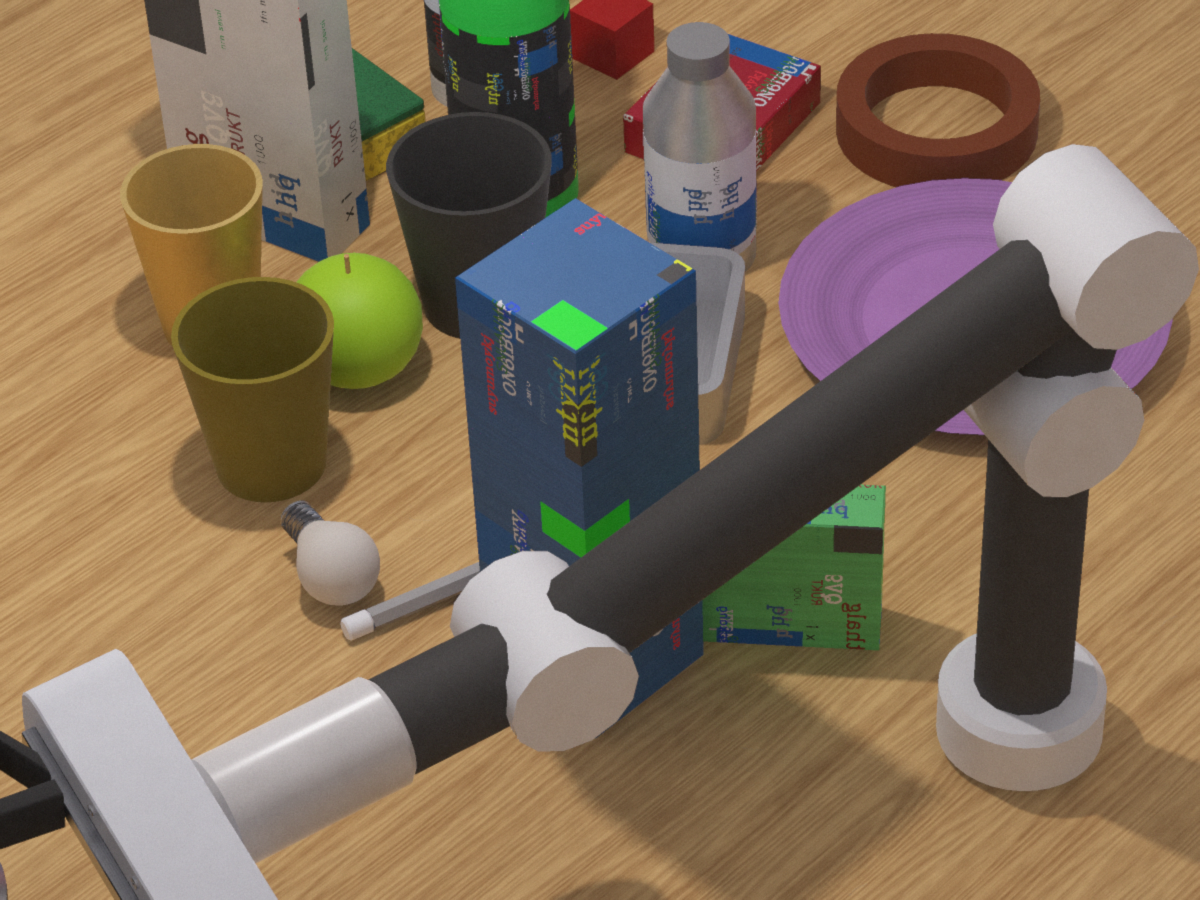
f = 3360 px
Query: Looking from the camera, how much further away is the bulb @ x=331, y=555 than the surface at x=180, y=863?
Result: Around 0.26 meters deeper.
Query: How far is the cup @ x=262, y=415 from where the picture was taken?
Result: Maybe 1.52 meters.
Query: What's the depth of the surface at x=323, y=434 in this frame?
Result: Looks like 1.56 meters.
Query: In this picture, how far from the camera is the surface at x=719, y=61?
Result: It's 1.60 meters away.
Query: Find out if the surface at x=461, y=408 is farther than 3 meters from the camera
Result: no
Query: From the cup @ x=262, y=415, how far is the bulb @ x=331, y=555?
Result: They're about 0.08 meters apart.
Query: Along the viewing direction, how far away is the surface at x=2, y=787?
Result: The depth is 1.45 meters.
